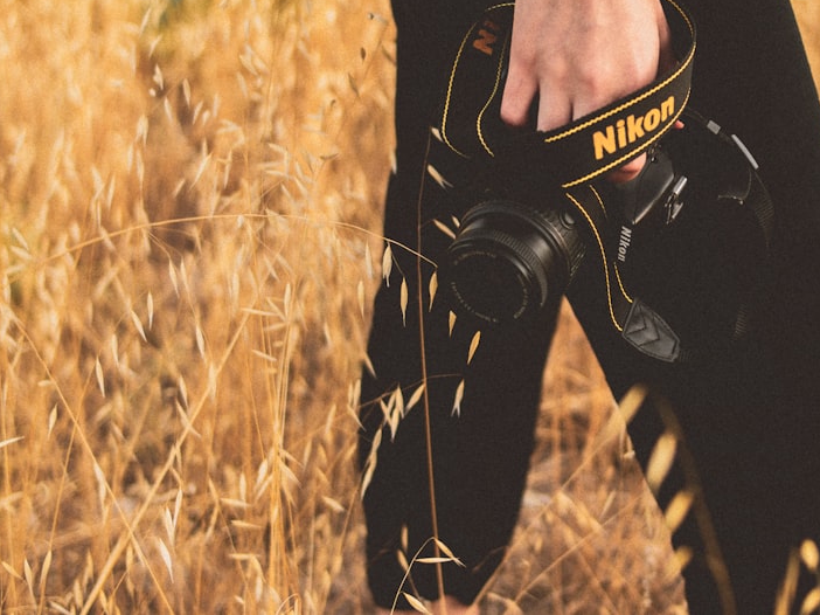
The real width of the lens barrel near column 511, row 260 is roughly 67 mm.
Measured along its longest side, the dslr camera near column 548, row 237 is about 150 mm.
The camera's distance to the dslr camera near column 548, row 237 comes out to 717 mm.
